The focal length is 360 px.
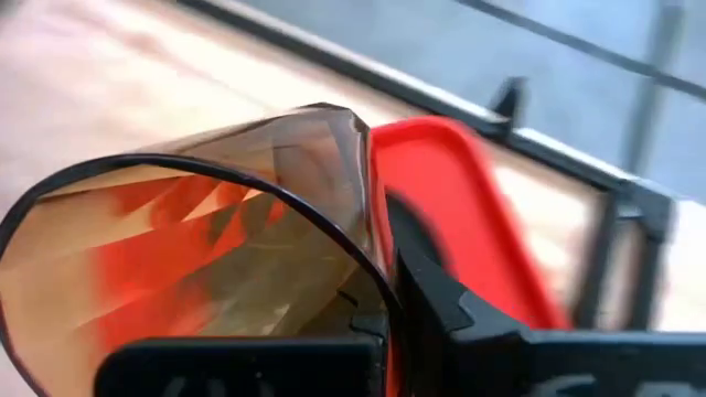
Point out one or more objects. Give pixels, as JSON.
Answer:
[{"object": "cup", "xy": [199, 275]}]

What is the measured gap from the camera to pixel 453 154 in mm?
451

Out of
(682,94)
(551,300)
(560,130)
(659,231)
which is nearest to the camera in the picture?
(551,300)

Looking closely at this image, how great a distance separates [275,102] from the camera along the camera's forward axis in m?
0.468

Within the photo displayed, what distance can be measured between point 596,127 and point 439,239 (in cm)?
154.3

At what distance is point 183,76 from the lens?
1.552 ft

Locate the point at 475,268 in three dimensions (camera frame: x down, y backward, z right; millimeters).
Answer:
(79, -405, 131)

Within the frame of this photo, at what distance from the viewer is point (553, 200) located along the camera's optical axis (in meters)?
0.442

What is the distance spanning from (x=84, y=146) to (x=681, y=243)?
72.0 cm

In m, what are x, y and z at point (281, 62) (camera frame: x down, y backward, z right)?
(-0.187, -0.490, -0.107)

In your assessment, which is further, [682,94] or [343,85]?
[682,94]

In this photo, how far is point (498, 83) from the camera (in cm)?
161.5

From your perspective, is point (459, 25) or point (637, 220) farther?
point (459, 25)

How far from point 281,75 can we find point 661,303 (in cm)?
52.9

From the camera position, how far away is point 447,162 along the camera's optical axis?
0.448m

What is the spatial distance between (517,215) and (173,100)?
457 mm

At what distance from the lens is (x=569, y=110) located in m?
1.591

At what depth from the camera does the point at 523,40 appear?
1718 millimetres
